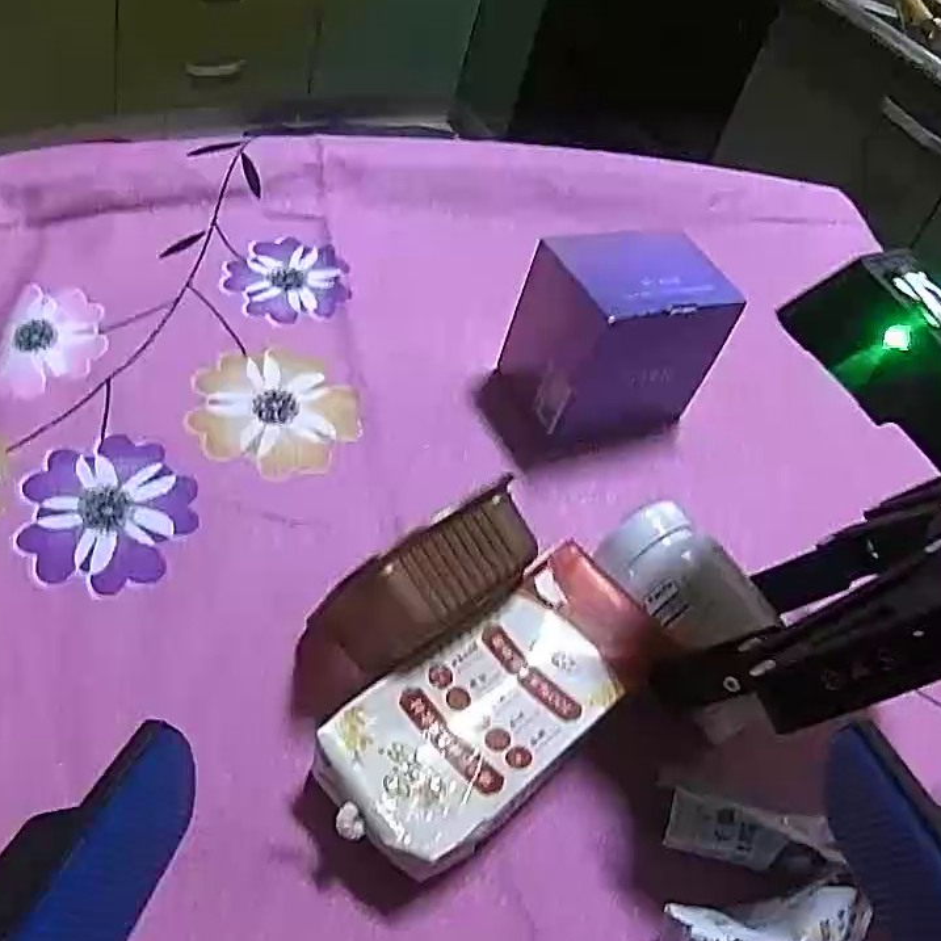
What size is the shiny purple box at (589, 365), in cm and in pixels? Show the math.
Physical span ≈ 10.6 cm
Edges: (549, 438), (666, 231)
Apparent span = √((666 − 549)² + (438 − 231)²) = 238 px
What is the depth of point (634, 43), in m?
1.31
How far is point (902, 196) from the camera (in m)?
0.94
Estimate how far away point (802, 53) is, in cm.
100.4
